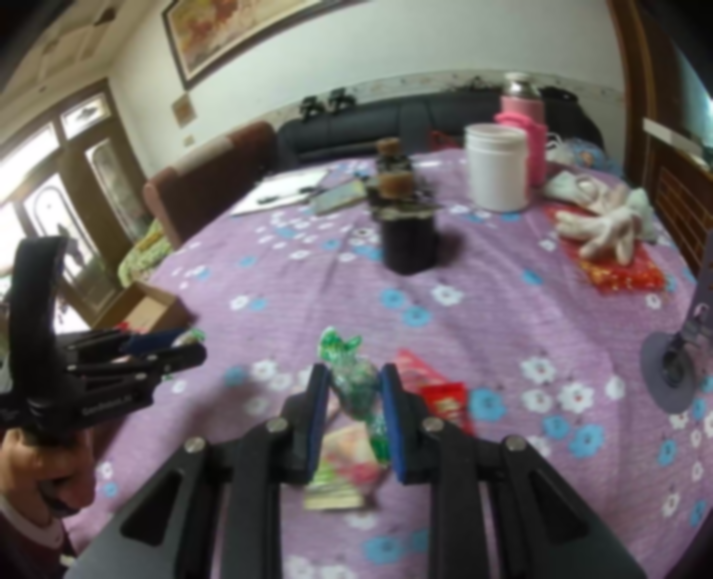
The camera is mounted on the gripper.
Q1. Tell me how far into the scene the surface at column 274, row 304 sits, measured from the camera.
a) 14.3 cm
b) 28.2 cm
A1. b

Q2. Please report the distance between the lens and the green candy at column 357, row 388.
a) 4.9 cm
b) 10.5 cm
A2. b

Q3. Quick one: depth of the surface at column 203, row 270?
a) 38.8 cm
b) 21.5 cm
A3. a

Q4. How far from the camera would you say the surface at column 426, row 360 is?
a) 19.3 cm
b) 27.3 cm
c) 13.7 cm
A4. a

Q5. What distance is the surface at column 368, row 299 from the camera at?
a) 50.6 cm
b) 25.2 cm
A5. b

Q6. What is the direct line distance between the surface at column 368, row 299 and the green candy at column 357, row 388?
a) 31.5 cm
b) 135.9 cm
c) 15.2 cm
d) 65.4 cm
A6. c

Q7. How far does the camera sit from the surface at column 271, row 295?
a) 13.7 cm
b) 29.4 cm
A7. b

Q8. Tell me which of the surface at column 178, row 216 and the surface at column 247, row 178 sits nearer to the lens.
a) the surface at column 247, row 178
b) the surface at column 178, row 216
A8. b

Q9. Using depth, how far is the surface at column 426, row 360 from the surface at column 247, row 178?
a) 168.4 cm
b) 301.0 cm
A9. a

